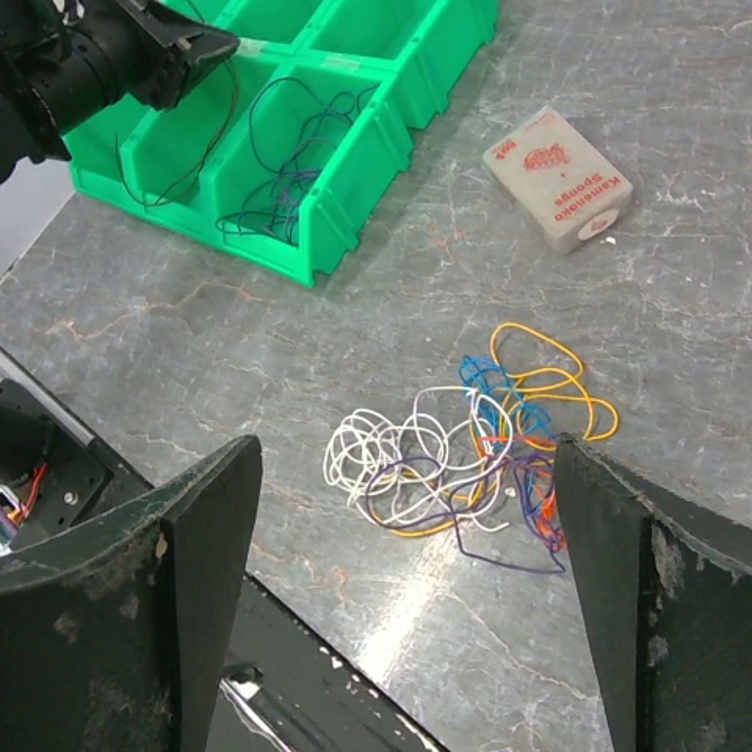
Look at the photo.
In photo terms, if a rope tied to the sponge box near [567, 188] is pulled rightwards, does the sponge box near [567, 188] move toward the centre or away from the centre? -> away from the centre
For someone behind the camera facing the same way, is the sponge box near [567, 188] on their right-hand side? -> yes
